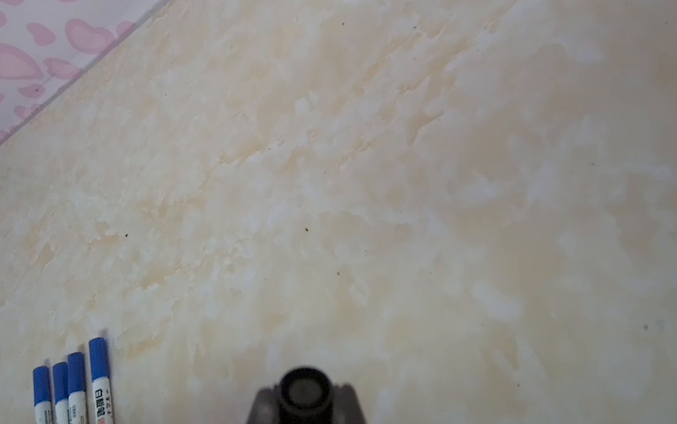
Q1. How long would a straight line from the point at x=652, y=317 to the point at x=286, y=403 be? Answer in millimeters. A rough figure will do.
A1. about 190 millimeters

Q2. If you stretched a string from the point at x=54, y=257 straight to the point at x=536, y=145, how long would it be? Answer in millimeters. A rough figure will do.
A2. about 503 millimeters

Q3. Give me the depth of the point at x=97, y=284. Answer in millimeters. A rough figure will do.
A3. about 418 millimeters

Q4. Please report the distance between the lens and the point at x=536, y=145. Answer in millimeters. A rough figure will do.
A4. about 242 millimeters

